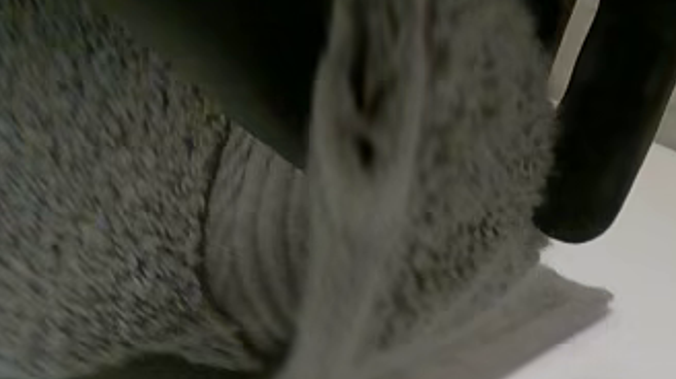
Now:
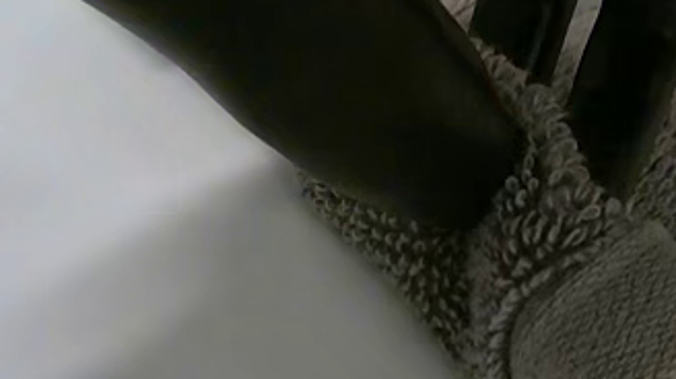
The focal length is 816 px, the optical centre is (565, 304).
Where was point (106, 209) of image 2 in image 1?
out of view
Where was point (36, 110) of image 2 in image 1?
out of view
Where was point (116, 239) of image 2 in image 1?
out of view
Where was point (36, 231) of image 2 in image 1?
out of view
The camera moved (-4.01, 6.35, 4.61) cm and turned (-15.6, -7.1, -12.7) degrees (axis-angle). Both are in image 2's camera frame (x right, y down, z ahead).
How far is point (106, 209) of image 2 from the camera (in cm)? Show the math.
In image 1: out of view, so can't triangulate
Estimated depth: about 20.0 cm
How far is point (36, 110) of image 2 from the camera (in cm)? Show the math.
In image 1: out of view, so can't triangulate
Estimated depth: about 21.1 cm
